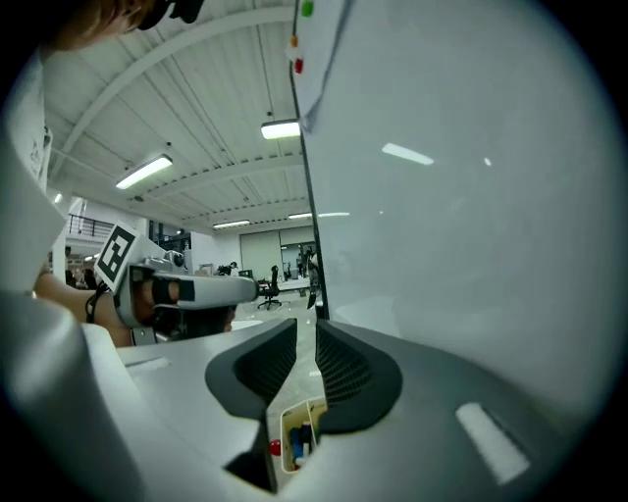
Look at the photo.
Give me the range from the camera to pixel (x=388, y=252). 7.3 cm
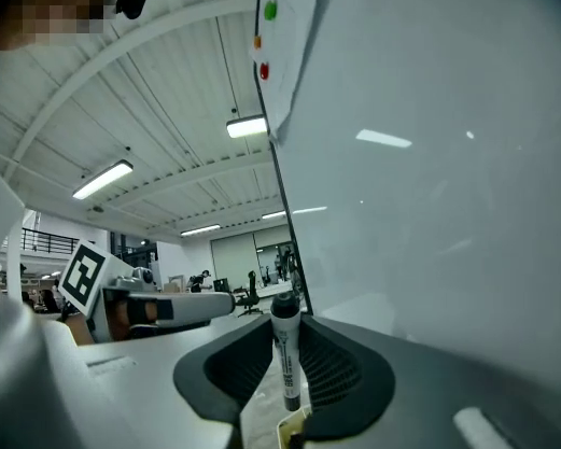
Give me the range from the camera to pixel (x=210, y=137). 188.9 cm
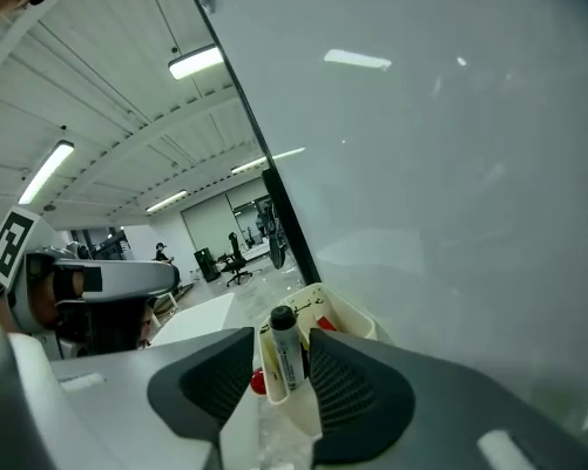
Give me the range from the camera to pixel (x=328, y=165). 11.1 cm
